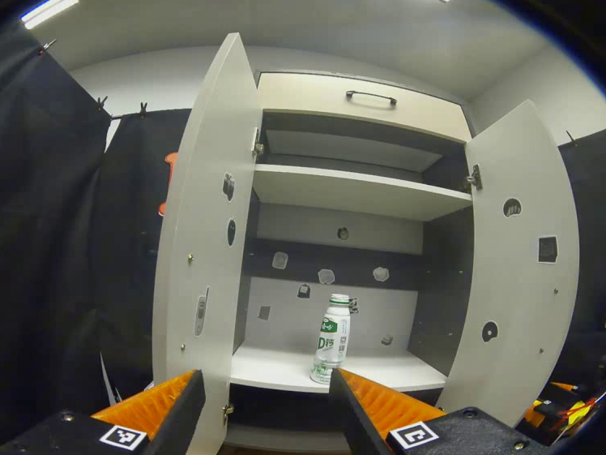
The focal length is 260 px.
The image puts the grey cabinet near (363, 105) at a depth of 540 mm.
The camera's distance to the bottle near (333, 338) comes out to 415 mm.
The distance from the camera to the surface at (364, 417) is 79 mm.
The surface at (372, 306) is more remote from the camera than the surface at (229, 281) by 341 mm.
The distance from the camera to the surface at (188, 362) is 201 mm.
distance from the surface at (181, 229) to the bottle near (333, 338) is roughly 349 mm
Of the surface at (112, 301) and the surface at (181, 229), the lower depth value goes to the surface at (181, 229).
